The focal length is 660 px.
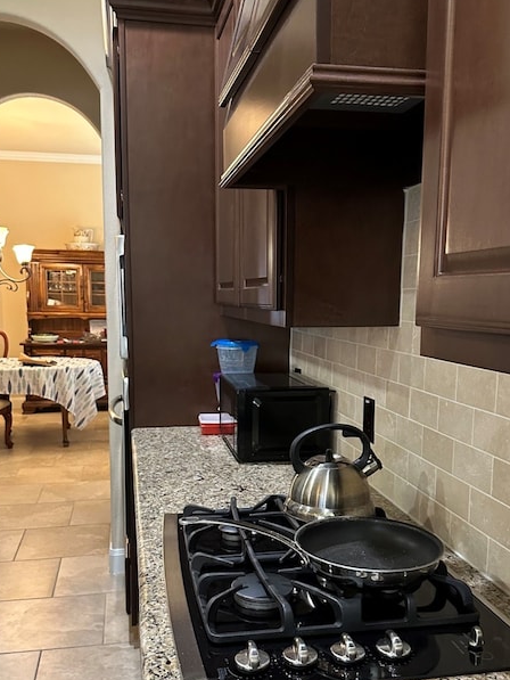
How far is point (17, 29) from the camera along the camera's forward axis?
4.34 meters

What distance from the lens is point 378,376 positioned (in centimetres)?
181

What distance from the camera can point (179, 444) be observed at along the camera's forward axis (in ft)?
7.95

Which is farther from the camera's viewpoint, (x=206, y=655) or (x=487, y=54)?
(x=206, y=655)

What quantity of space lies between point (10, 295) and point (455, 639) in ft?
28.3

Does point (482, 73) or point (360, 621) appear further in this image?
point (360, 621)

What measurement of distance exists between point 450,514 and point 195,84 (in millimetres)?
1995

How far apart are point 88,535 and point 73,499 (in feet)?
2.41

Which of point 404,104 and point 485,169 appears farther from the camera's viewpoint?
point 404,104

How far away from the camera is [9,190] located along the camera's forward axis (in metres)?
8.84

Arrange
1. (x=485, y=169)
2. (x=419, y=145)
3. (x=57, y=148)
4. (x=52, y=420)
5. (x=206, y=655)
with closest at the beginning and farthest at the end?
(x=485, y=169) < (x=206, y=655) < (x=419, y=145) < (x=52, y=420) < (x=57, y=148)

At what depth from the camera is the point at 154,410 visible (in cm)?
273

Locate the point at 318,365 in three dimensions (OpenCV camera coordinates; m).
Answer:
(0.23, 0.09, 2.43)

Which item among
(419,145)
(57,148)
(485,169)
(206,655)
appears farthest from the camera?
(57,148)

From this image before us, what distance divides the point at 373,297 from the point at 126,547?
6.17 feet

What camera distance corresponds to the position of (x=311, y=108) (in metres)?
1.05

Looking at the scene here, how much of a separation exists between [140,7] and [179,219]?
0.78 meters

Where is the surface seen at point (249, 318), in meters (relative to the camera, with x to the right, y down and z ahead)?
(-0.02, -0.07, 2.21)

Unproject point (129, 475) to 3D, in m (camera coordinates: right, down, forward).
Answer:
(-0.56, 0.60, 2.91)

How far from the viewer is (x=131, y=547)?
2.82 metres

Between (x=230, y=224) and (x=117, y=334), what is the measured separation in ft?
3.85

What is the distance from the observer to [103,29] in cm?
329

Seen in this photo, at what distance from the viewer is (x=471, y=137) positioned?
29.1 inches
